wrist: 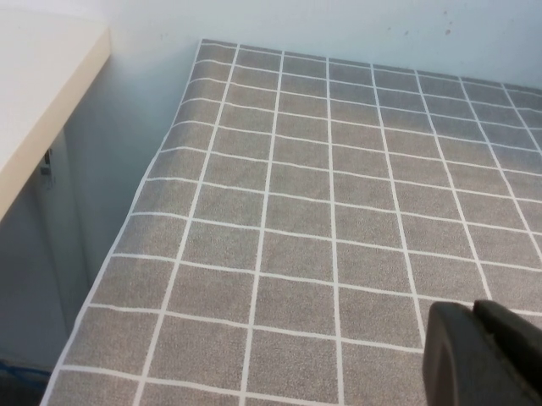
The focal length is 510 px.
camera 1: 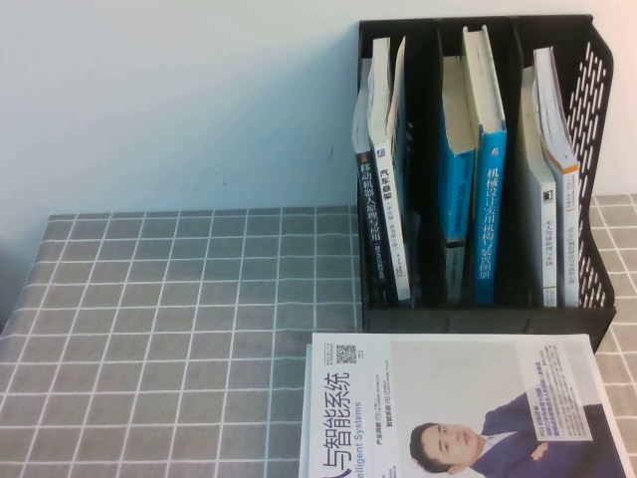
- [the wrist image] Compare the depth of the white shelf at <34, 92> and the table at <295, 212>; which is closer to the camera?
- the table
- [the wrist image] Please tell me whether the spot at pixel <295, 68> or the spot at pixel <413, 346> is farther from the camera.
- the spot at pixel <295, 68>
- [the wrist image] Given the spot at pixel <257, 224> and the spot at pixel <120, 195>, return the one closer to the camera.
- the spot at pixel <257, 224>
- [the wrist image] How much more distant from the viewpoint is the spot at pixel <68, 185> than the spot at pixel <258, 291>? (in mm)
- 375 mm
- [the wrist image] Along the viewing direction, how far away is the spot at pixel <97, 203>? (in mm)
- 731 mm
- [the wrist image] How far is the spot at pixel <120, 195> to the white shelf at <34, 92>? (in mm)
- 289 mm
